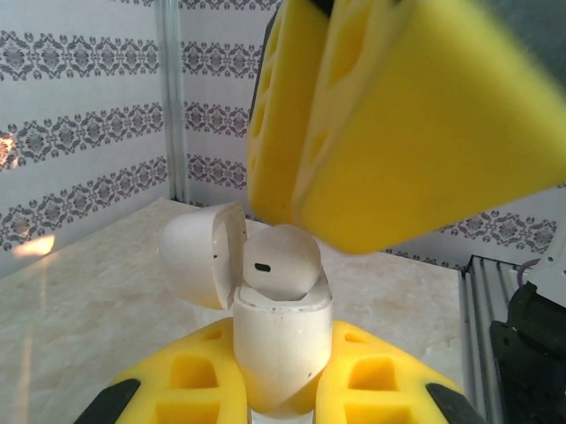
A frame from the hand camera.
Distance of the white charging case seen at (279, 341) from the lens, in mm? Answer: It's 65 mm away.
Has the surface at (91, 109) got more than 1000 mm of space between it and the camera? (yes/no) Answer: no
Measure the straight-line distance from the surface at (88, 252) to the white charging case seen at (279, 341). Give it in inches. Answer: Close to 27.6 in.
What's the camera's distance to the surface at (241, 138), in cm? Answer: Looks like 84.4 cm.
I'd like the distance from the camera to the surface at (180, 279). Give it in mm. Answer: 82 mm, roughly.
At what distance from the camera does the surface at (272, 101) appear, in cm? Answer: That's 9.0 cm.
